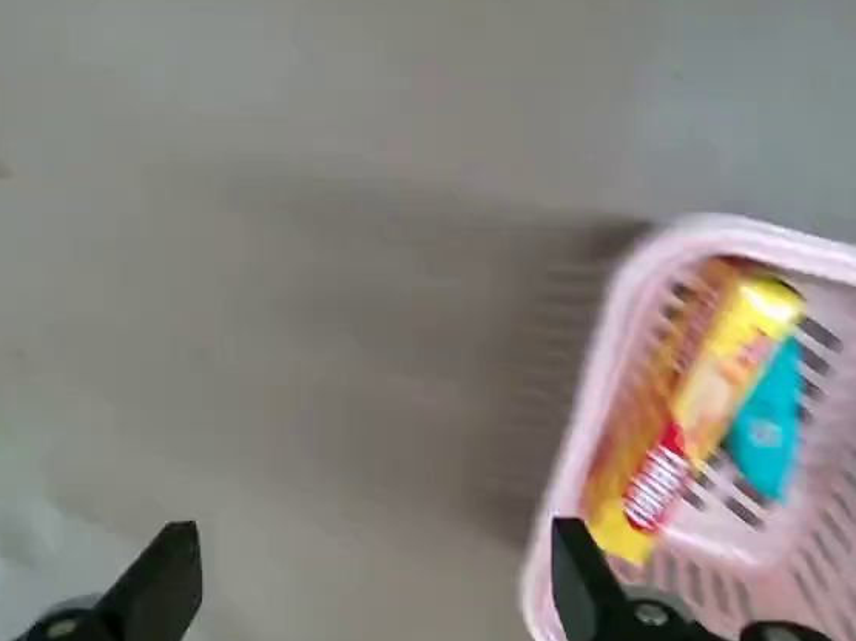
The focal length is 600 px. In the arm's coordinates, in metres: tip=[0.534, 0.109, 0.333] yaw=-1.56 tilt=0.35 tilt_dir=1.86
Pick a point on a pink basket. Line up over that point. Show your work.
Pink basket: pixel (810, 561)
Where the gripper would land: (544, 299)
Gap right in the picture ≈ 0.188 m
Gap up in the picture ≈ -0.168 m
Picture right, in the arm's axes = (cos(yaw), sin(yaw)) = (cos(-1.56), sin(-1.56)) = (0.011, -1.000)
Picture up, in the arm's axes = (-sin(yaw), cos(yaw)) = (1.000, 0.011)
Move = gap right × picture right + gap up × picture up = 0.188 × (0.011, -1.000) + (-0.168) × (1.000, 0.011) = (-0.166, -0.190) m
Target = tip + move = (0.534, 0.109) + (-0.166, -0.190) = (0.368, -0.081) m
Distance to move = √((-0.166)² + (-0.190)²) = 0.252 m
Already lined up (within 0.02 m)? 0.252 ≥ 0.02, so no
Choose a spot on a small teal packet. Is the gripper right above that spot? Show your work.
Small teal packet: pixel (762, 438)
Where the gripper would land: (544, 299)
Gap right in the picture ≈ 0.147 m
Gap up in the picture ≈ -0.077 m
Picture right, in the arm's axes = (cos(yaw), sin(yaw)) = (cos(-1.56), sin(-1.56)) = (0.011, -1.000)
Picture up, in the arm's axes = (-sin(yaw), cos(yaw)) = (1.000, 0.011)
Move = gap right × picture right + gap up × picture up = 0.147 × (0.011, -1.000) + (-0.077) × (1.000, 0.011) = (-0.075, -0.148) m
Target = tip + move = (0.534, 0.109) + (-0.075, -0.148) = (0.459, -0.039) m
Distance to move = √((-0.075)² + (-0.148)²) = 0.166 m
Lined up (within 0.02 m)? 0.166 ≥ 0.02, so no
